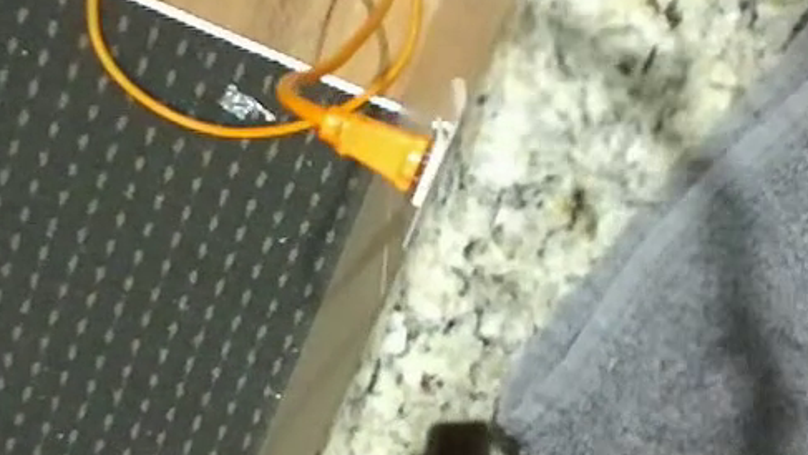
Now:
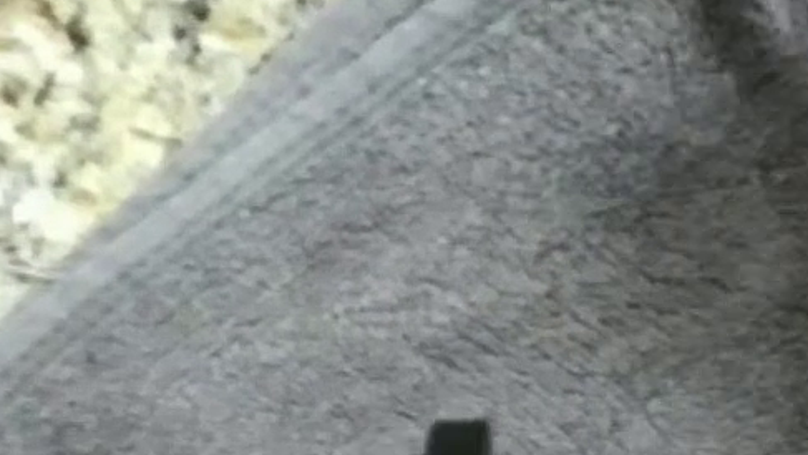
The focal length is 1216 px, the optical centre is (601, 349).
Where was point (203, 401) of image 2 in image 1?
[775, 281]
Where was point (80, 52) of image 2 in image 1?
[674, 28]
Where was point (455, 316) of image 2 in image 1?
out of view
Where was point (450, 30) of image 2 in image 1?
out of view
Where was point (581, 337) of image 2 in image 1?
out of view
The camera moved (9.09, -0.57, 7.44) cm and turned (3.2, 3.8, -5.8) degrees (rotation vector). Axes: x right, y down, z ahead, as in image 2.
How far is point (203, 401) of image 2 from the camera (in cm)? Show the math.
In image 1: (775, 281)
Lens distortion: small
Corrected for the turn = (775, 281) rotated by (-3.2, -3.8, 5.8) degrees = (696, 363)
Disparity in x = 696 − 203 = 493 px
Pixels from centre = 696 − 601 = 95 px
Depth = (focal length × move right − pixels from centre × move ahead) ÷ disparity = (1216 × 9.09 − 95 × 7.44) ÷ 493 = (11053.44 − 706.8) ÷ 493 = 10346.64 ÷ 493 = 21.0 cm
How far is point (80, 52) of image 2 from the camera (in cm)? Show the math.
In image 1: (674, 28)
Lens distortion: small
Corrected for the turn = (674, 28) rotated by (-3.2, -3.8, 5.8) degrees = (621, 105)
Disparity in x = 621 − 80 = 541 px
Pixels from centre = 621 − 601 = 20 px
Depth = (focal length × move right − pixels from centre × move ahead) ÷ disparity = (1216 × 9.09 − 20 × 7.44) ÷ 541 = (11053.44 − 148.8) ÷ 541 = 10904.64 ÷ 541 = 20.2 cm
